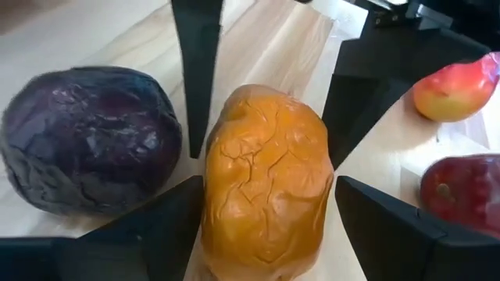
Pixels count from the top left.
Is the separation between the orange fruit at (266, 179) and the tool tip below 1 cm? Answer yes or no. No.
